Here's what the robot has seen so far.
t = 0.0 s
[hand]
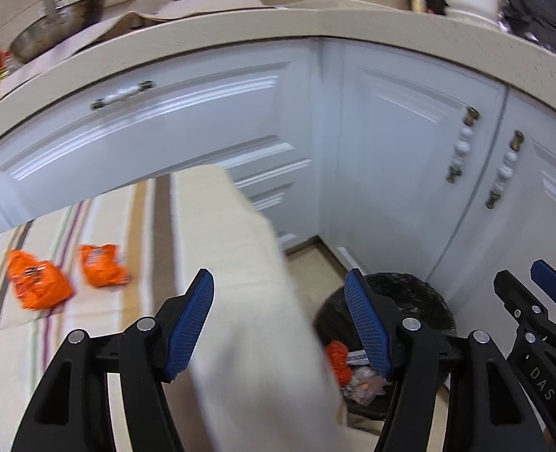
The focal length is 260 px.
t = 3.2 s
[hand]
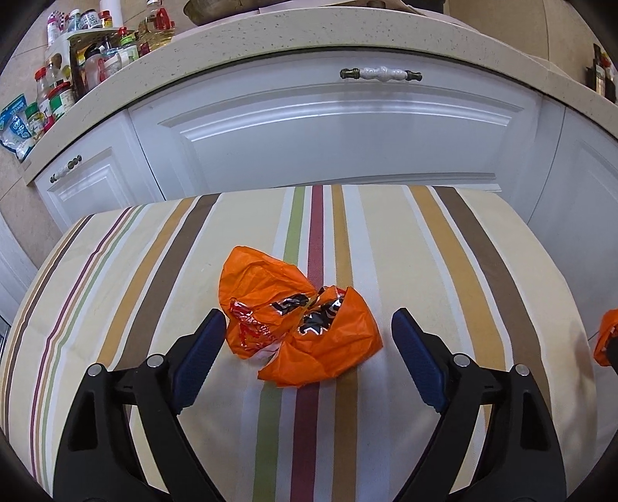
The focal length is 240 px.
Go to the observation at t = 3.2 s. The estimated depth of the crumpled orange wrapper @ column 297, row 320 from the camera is 11.1 cm.
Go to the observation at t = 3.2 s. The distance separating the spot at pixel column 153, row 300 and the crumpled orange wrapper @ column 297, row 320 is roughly 14.2 cm.
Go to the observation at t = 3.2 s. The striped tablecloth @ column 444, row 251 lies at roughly 17.5 cm from the camera.
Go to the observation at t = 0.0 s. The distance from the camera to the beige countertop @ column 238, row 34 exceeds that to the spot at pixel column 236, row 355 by 19.3 cm.
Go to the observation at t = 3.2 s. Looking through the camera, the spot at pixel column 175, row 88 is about 24.5 cm away.
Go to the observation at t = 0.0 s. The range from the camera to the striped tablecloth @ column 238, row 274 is 21.6 cm.
